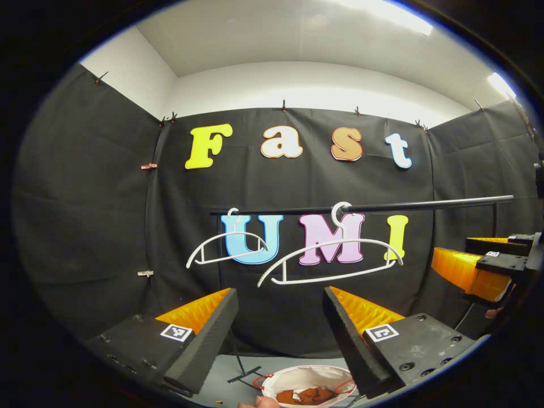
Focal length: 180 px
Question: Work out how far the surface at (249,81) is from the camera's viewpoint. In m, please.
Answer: 1.21 meters.

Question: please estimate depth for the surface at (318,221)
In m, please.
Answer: 0.95 meters.

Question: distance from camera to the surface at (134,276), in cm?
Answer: 75 centimeters.

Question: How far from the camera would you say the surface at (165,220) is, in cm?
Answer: 100 centimeters.

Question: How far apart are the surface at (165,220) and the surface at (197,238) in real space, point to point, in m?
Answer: 0.25 meters.

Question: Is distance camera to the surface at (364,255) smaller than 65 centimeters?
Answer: No.

